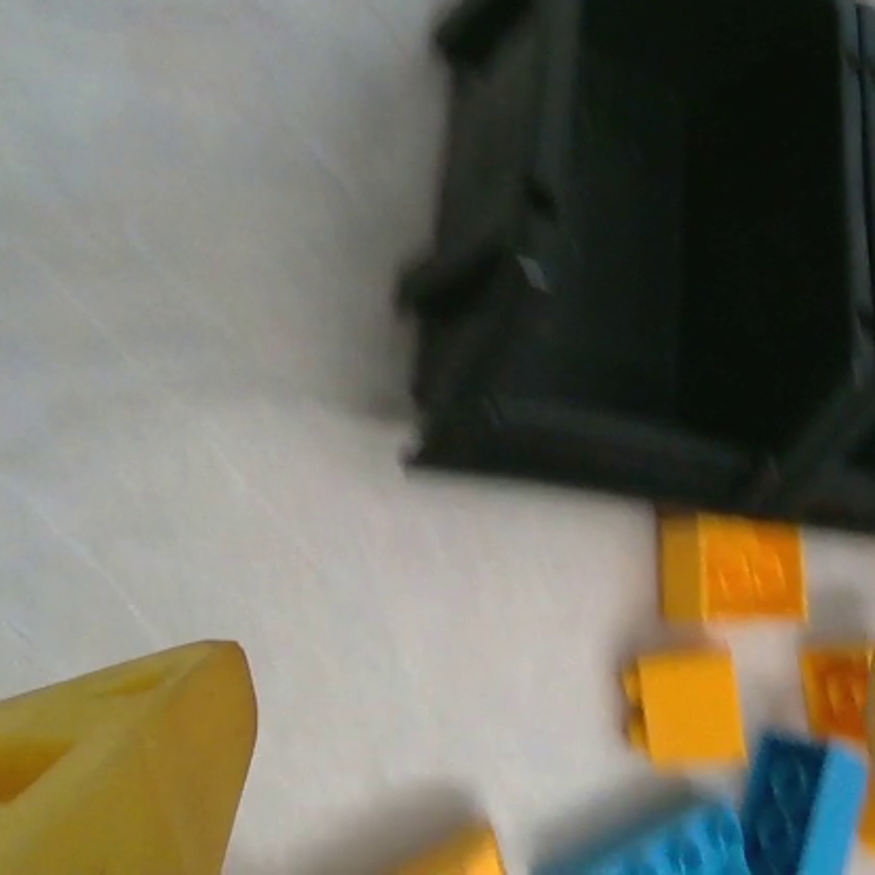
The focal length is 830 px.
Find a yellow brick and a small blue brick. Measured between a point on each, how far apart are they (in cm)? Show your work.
Yellow brick: at (682, 690), depth ≈ 25.0 cm
Small blue brick: at (808, 785), depth ≈ 26.7 cm
Gap in the image plane ≈ 5.8 cm
Depth gap = 26.7 − 25.0 = 1.7 cm
Straight-line distance = √(gap in the image plane² + depth gap²) = √(5.8² + 1.7²) = 6.0 cm
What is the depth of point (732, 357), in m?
0.282
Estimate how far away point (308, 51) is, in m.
0.248
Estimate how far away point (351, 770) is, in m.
0.213
